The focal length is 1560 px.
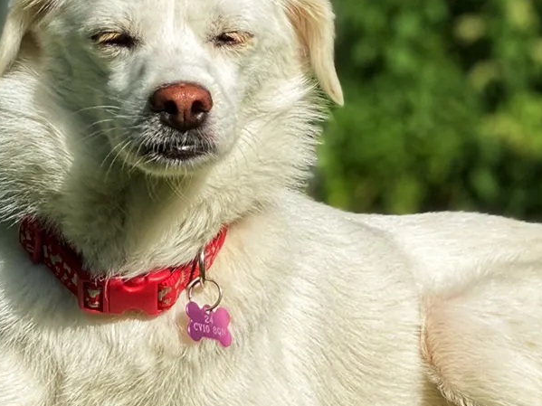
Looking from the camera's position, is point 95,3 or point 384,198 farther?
point 384,198

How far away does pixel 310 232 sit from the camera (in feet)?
10.1

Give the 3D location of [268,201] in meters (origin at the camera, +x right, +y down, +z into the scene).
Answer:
(-0.01, 0.00, 2.94)

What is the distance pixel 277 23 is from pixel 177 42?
28cm

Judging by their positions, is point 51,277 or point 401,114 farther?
point 401,114

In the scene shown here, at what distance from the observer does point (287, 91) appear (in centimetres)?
295

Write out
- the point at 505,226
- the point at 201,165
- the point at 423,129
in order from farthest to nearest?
the point at 423,129 → the point at 505,226 → the point at 201,165

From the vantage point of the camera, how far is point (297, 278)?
2958mm

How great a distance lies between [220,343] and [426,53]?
25.6ft

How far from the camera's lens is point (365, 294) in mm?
3087

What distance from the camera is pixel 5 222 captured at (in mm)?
2918

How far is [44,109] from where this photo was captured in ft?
9.25

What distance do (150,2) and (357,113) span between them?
7559 mm

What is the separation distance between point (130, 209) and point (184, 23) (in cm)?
36

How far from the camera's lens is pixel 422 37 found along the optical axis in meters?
10.3

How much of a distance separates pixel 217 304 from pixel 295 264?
0.23 m

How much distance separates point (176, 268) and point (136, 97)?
35 cm

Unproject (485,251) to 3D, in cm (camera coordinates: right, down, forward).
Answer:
(46, 11, 337)

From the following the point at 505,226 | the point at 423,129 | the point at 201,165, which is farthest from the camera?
the point at 423,129

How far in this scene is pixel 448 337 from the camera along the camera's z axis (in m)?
3.11

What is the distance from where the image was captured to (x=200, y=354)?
274cm

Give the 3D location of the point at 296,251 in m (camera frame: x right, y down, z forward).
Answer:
(0.05, 0.09, 2.98)
